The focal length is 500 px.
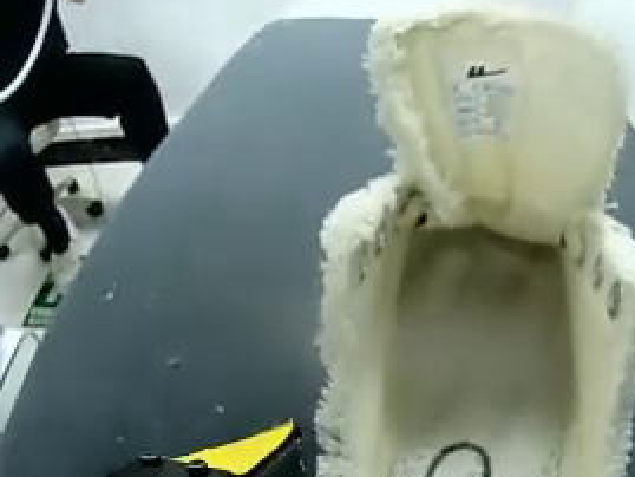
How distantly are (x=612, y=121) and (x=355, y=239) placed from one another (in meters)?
0.087

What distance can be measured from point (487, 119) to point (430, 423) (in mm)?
117

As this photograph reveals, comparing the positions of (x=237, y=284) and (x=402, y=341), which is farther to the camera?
(x=237, y=284)

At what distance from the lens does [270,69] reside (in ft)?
1.599

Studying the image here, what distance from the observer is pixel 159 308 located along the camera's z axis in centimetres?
24.8

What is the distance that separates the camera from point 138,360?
0.225 meters

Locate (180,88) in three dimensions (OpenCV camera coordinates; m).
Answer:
(-0.509, -0.509, 1.664)

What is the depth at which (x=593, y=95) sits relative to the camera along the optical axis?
0.132 meters

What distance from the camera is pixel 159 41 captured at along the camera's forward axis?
156.6cm

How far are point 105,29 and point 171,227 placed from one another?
5.352 feet

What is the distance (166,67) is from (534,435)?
1721 mm

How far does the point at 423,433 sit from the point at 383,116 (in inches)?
4.56

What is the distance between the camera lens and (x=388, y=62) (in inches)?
5.73

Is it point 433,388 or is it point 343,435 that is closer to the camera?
point 343,435

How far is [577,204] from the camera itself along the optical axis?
0.499 ft

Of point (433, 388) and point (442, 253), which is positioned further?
point (442, 253)

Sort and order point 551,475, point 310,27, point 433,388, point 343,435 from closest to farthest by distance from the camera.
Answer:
point 343,435 → point 551,475 → point 433,388 → point 310,27

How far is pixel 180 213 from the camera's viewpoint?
309 millimetres

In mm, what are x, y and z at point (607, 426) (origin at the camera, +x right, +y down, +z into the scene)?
(68, 47, 100)

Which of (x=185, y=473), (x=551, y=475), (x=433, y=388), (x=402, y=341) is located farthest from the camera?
(x=402, y=341)

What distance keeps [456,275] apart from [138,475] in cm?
19.0

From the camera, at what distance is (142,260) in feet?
0.913

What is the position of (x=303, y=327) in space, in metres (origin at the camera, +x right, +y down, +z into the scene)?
(-0.007, 0.040, 0.230)
